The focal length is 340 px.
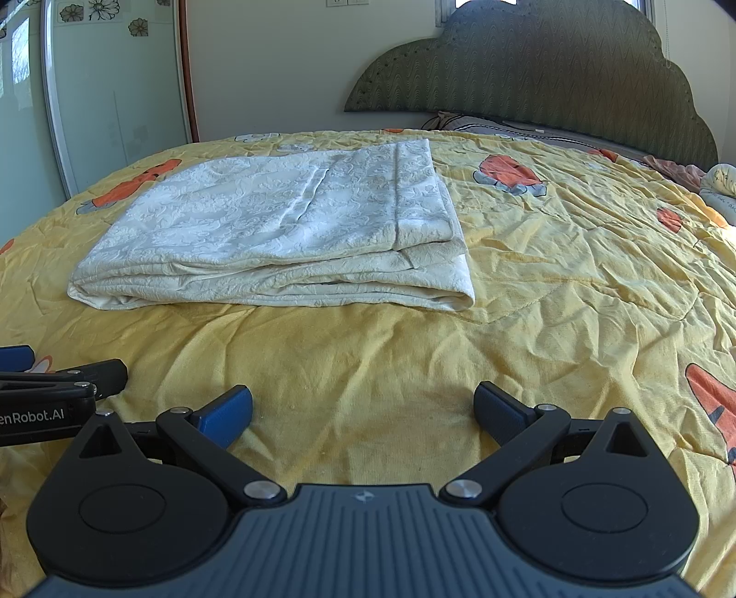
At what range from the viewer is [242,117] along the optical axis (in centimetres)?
132.3

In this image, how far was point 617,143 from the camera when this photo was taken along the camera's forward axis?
1.15m

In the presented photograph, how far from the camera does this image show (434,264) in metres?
0.20

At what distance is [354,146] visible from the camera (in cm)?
52.7

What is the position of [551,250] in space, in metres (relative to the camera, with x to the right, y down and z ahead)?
(0.152, -0.046, 0.247)

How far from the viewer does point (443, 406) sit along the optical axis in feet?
0.47

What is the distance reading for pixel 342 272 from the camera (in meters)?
0.19

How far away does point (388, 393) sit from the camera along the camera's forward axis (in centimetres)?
14.9

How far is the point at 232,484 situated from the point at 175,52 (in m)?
1.74

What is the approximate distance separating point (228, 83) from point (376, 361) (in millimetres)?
1597

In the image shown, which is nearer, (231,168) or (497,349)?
(497,349)

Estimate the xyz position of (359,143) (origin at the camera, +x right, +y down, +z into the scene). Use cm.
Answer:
(-0.8, -28.1, 54.1)

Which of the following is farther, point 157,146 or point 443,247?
point 157,146

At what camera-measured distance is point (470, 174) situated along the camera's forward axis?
1.298ft

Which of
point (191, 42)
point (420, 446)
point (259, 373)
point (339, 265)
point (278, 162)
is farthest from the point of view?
point (191, 42)

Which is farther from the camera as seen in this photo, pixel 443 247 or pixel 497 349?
pixel 443 247

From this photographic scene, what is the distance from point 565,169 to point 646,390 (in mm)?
458

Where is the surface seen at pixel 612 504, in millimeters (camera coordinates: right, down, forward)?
(46, 36, 43)

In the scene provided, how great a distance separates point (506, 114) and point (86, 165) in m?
1.58

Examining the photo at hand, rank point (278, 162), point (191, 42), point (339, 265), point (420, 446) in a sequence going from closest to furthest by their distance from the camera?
point (420, 446) → point (339, 265) → point (278, 162) → point (191, 42)

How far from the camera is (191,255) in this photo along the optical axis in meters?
0.18

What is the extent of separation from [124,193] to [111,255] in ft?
1.10

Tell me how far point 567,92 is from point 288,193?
4.855 ft
